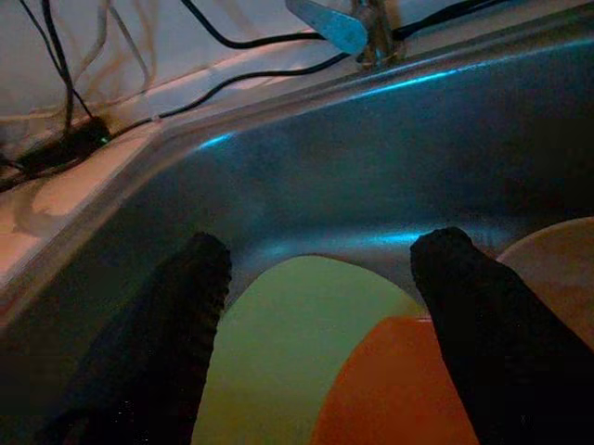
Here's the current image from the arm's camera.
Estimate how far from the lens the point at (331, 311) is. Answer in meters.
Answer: ~0.355 m
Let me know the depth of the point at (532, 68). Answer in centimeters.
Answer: ~25.7 cm
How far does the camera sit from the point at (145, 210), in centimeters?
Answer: ~36.5 cm
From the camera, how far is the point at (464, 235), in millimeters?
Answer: ~92 mm
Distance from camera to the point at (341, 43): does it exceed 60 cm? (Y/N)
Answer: N
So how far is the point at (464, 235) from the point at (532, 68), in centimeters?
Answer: ~23.3 cm
